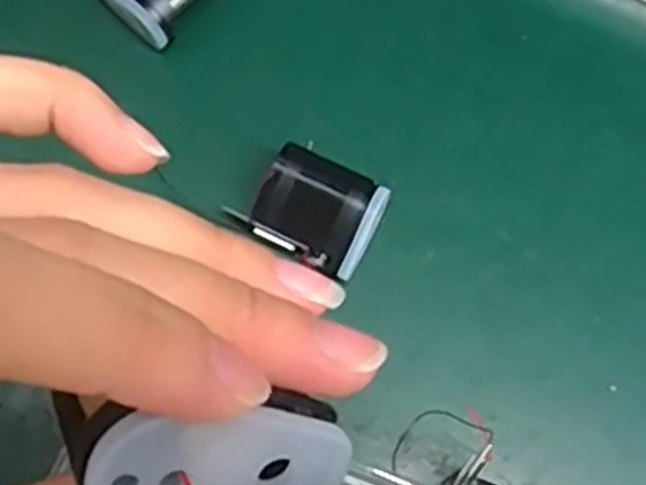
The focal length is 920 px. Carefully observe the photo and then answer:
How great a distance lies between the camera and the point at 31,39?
1.213ft

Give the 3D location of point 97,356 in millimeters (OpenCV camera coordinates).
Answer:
(-25, 13, 103)

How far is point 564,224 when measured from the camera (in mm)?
334

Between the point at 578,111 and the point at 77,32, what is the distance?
0.641ft

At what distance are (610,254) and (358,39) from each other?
0.128m

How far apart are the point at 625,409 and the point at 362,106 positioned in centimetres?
14.9

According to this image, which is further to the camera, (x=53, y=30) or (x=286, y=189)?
(x=53, y=30)

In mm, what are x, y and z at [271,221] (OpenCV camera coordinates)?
(-18, -7, 325)

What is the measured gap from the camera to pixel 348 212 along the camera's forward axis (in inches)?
12.54

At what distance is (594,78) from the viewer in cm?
35.1

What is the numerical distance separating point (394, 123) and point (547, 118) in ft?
0.192

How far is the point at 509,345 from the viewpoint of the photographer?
322 mm

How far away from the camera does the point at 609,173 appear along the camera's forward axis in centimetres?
33.7

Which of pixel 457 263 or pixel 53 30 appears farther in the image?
pixel 53 30

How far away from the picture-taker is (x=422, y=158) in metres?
0.346

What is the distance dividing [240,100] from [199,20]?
39mm

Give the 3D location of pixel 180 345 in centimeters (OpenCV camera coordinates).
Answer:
(-1.7, 1.2, 10.9)

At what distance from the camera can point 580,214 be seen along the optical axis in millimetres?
334

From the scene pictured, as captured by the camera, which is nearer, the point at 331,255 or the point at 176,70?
the point at 331,255

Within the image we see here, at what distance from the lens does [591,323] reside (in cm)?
32.2

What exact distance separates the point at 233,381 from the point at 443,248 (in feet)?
0.750
